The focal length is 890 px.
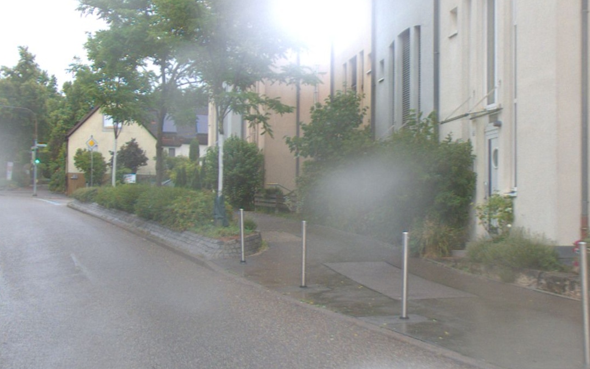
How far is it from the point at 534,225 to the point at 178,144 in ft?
201

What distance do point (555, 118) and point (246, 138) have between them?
942 inches

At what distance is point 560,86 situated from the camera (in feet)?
45.4

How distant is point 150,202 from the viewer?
23.8 meters

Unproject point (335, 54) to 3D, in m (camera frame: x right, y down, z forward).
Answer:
(1.35, -4.15, 29.56)

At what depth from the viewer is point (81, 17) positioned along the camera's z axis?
27539mm

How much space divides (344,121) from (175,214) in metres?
5.34

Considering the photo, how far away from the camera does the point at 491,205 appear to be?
1550 cm

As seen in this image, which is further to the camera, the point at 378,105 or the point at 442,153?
the point at 378,105

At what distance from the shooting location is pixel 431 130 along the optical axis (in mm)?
19416

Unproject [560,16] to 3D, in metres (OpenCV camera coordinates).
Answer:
(4.21, -2.55, 13.89)

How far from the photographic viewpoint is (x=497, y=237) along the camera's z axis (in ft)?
49.3

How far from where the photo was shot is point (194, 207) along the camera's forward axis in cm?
2064

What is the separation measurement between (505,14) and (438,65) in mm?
3388

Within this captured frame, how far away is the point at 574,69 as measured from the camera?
13901 millimetres

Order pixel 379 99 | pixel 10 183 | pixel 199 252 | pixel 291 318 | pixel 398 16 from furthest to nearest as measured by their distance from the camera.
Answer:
1. pixel 10 183
2. pixel 379 99
3. pixel 398 16
4. pixel 199 252
5. pixel 291 318

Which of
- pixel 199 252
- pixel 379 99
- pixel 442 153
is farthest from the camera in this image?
pixel 379 99

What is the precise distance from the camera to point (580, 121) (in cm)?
1389

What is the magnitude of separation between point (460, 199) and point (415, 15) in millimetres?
6092

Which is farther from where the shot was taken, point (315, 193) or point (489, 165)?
point (315, 193)

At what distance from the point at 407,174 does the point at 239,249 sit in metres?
3.57

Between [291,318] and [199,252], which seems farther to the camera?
[199,252]

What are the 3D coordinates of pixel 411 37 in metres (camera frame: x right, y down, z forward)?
(2.84, -3.41, 21.44)
